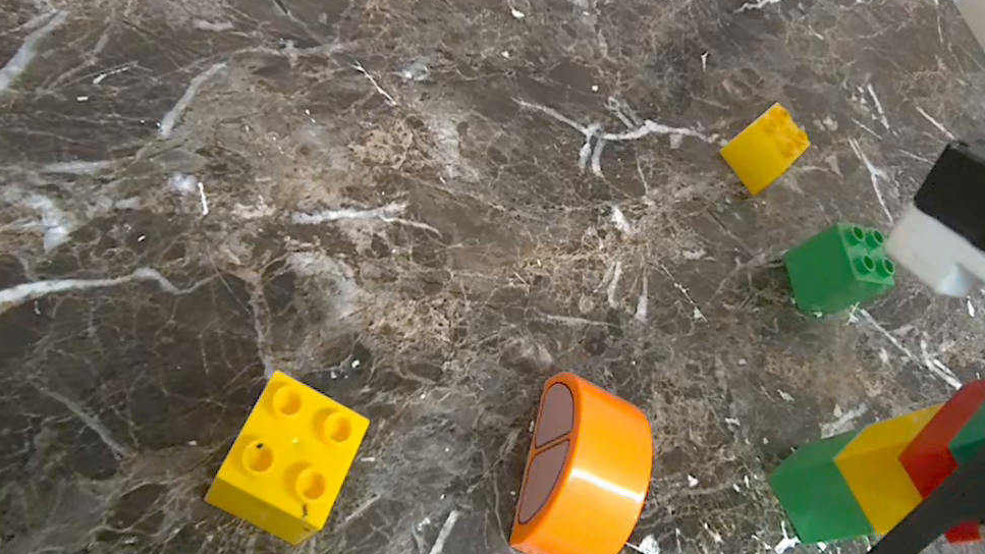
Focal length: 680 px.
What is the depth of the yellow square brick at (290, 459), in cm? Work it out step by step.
Actual size: about 3.1 cm
Edge pixels: (239, 434), (342, 486)
Apparent size = sqrt((342 - 239)^2 + (486 - 434)^2) = 115 px
Distance from the camera = focal length * actual size / apparent size = 680 * 3.1 / 115 = 18.3 cm
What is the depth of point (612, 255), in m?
0.330
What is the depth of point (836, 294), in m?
0.361
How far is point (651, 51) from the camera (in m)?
0.414
